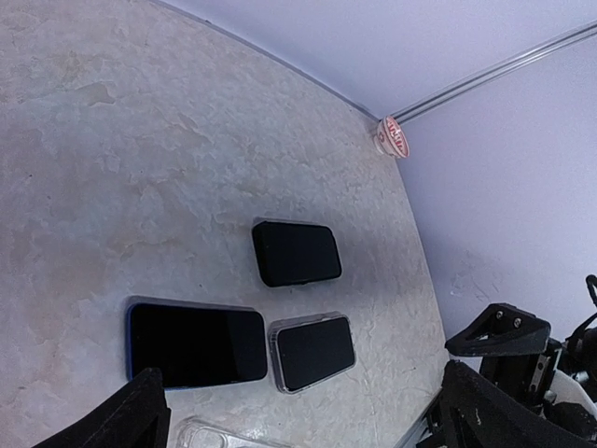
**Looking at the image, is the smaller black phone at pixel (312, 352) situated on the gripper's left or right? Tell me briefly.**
Right, that's it.

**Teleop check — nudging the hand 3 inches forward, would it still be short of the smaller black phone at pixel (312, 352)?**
Yes.

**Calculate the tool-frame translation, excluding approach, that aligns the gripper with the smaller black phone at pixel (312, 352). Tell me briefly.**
It's 0.6 inches right and 8.2 inches down.

